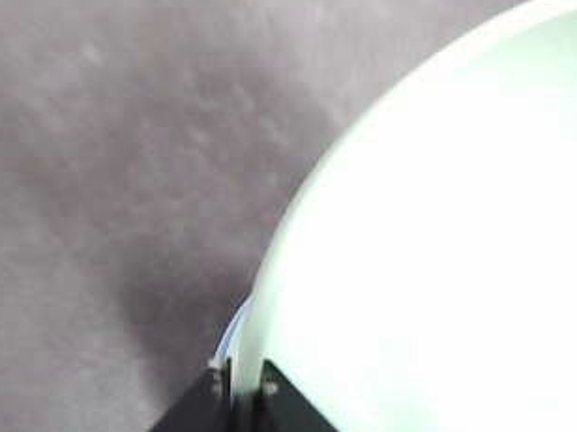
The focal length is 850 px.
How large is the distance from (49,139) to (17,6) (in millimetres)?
66

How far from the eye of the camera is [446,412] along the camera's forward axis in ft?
0.555

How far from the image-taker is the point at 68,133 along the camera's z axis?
36.4cm

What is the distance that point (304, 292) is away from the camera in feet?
0.461

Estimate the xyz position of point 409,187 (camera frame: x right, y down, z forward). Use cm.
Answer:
(2.1, -0.5, 15.1)

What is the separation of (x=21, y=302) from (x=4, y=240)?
27mm

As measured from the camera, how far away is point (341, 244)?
146 millimetres

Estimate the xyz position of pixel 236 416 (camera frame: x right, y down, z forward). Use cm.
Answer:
(-0.7, 2.8, 11.8)

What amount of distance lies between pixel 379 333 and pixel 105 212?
8.74 inches

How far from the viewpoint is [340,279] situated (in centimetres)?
14.7

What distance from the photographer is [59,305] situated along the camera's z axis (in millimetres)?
338

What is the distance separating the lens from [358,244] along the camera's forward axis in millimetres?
149

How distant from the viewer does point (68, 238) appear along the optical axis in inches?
13.71

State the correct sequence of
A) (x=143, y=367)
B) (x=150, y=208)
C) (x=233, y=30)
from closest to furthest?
1. (x=143, y=367)
2. (x=150, y=208)
3. (x=233, y=30)

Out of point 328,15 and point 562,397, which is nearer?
point 562,397

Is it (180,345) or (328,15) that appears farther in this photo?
(328,15)

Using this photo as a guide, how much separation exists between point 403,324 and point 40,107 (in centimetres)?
25.0

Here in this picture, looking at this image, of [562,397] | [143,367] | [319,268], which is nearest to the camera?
[319,268]

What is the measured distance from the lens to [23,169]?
352 mm

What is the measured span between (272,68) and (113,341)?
0.152 meters

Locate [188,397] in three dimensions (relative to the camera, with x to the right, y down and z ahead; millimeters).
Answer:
(-14, 25, 115)

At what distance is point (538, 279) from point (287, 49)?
10.42 inches
